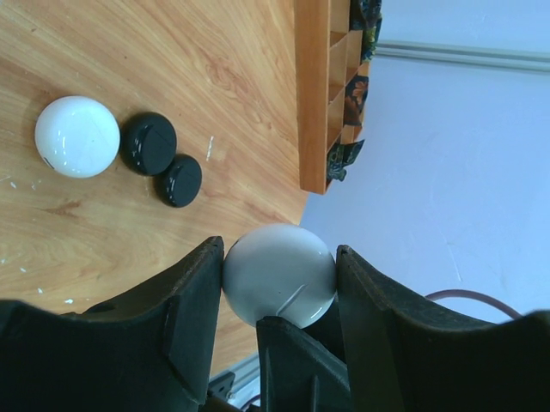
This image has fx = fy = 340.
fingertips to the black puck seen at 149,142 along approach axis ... 11 cm
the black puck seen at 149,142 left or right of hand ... left
